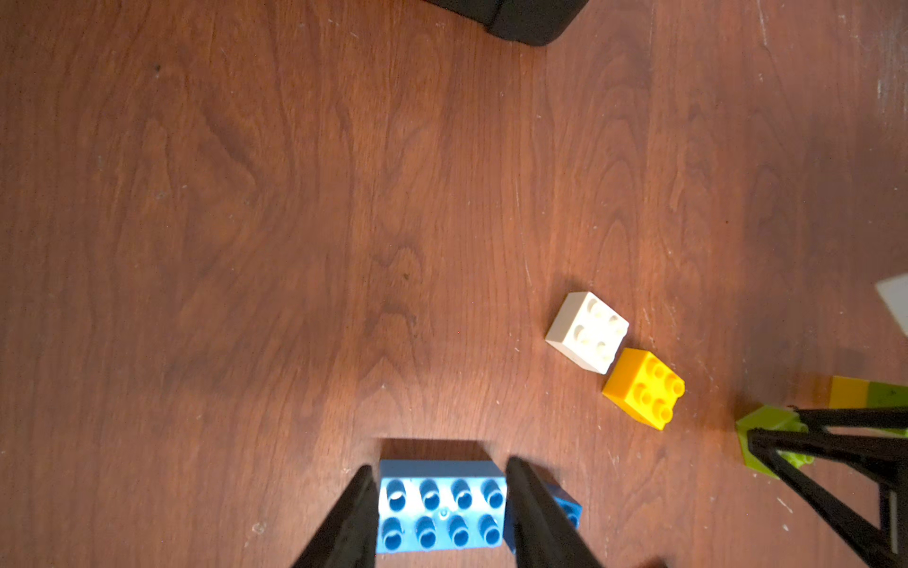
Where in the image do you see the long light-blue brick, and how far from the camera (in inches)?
(440, 506), 5.8 inches
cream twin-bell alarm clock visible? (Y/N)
N
